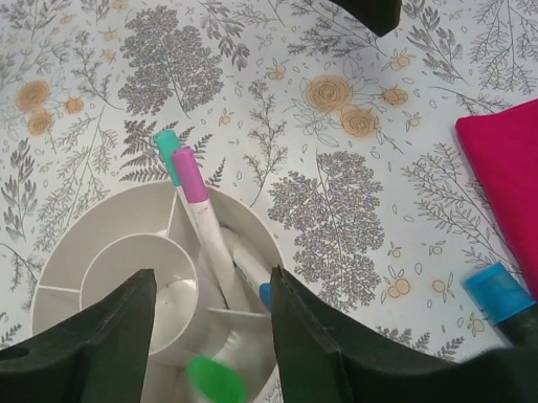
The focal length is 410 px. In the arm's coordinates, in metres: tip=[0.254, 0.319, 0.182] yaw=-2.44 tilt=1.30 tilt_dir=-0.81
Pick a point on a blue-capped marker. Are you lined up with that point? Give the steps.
Blue-capped marker: at (495, 291)
Going straight down, the gripper lands at: (240, 320)
Error right in the picture ≈ 0.158 m
Error up in the picture ≈ 0.026 m
Picture right, in the arm's axes = (cos(yaw), sin(yaw)) = (cos(-2.44), sin(-2.44)) = (-0.764, -0.645)
Picture up, in the arm's axes = (-sin(yaw), cos(yaw)) = (0.645, -0.764)
Move = error right × picture right + error up × picture up = 0.158 × (-0.764, -0.645) + 0.026 × (0.645, -0.764) = (-0.104, -0.122) m
Goal = tip + move = (0.254, 0.319) + (-0.104, -0.122) = (0.150, 0.197) m
Distance to move = √((-0.104)² + (-0.122)²) = 0.160 m
Lined up (within 0.02 m)? 0.160 ≥ 0.02, so no
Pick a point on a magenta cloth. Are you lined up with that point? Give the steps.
Magenta cloth: at (507, 142)
Going straight down, the gripper lands at: (240, 320)
Error right in the picture ≈ 0.187 m
Error up in the picture ≈ 0.130 m
Picture right, in the arm's axes = (cos(yaw), sin(yaw)) = (cos(-2.44), sin(-2.44)) = (-0.764, -0.645)
Picture up, in the arm's axes = (-sin(yaw), cos(yaw)) = (0.645, -0.764)
Move = error right × picture right + error up × picture up = 0.187 × (-0.764, -0.645) + 0.130 × (0.645, -0.764) = (-0.059, -0.220) m
Goal = tip + move = (0.254, 0.319) + (-0.059, -0.220) = (0.195, 0.099) m
Distance to move = √((-0.059)² + (-0.220)²) = 0.228 m
Lined up (within 0.02 m)? 0.228 ≥ 0.02, so no
